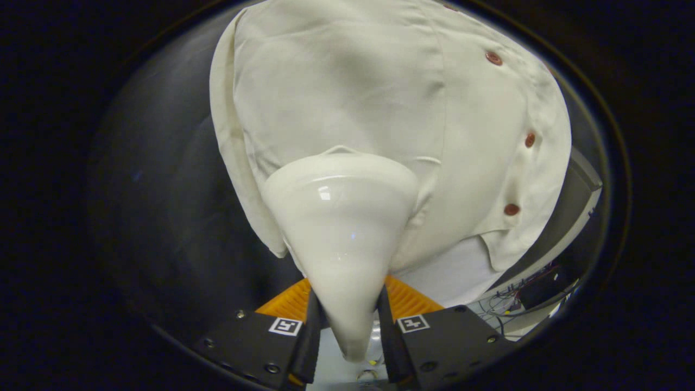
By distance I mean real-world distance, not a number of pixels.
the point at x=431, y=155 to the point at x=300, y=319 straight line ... 13.5 cm
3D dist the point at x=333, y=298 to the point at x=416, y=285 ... 10.7 cm
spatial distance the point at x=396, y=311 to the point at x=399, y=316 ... 0.5 cm
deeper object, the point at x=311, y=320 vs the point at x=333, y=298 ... the point at x=333, y=298
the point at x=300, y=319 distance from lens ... 6.8 cm
